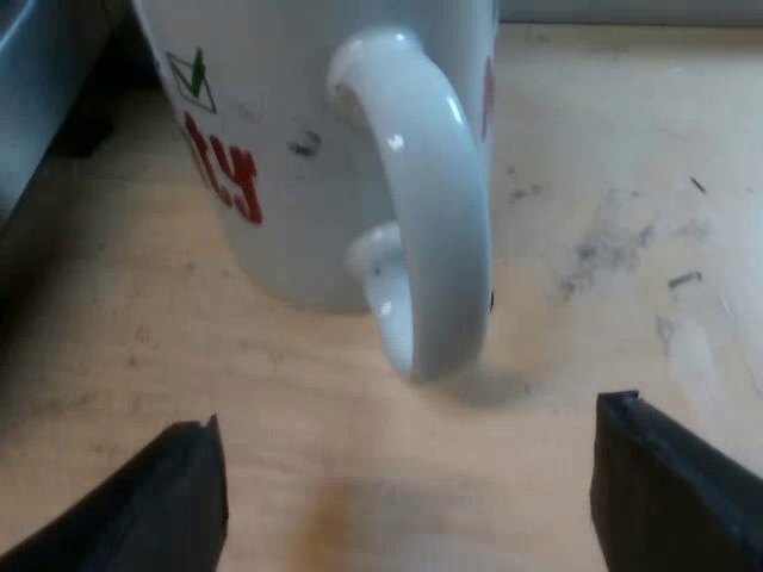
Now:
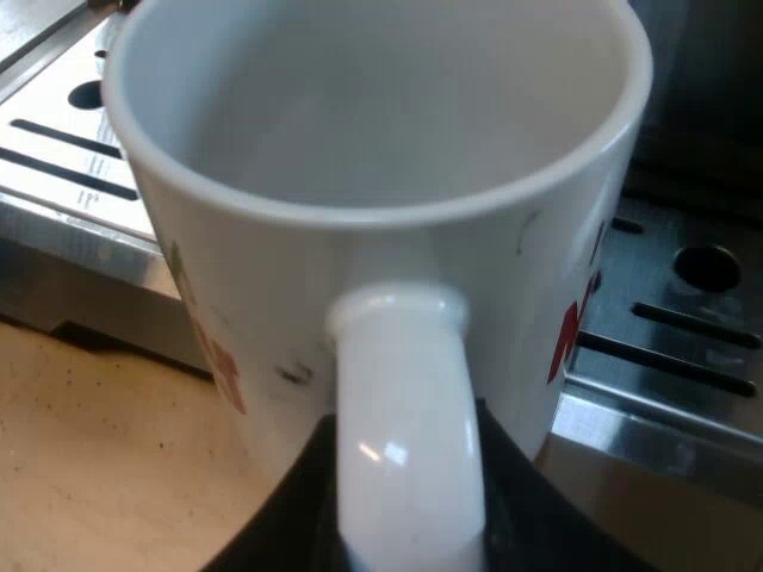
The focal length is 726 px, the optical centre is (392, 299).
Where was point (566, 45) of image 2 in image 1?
out of view
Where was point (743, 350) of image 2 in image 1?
out of view
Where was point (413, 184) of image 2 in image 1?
out of view
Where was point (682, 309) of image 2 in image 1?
out of view
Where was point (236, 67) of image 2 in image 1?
out of view
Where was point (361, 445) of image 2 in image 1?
moved
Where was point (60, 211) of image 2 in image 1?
out of view
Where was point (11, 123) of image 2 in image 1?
out of view
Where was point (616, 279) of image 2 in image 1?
out of view
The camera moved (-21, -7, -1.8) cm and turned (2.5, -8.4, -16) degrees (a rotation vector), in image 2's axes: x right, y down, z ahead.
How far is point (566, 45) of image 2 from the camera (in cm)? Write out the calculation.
Match in image 1: out of view, so can't triangulate
Depth ≈ 13.3 cm
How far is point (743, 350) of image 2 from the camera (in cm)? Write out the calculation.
Match in image 1: out of view, so can't triangulate
Depth ≈ 20.4 cm
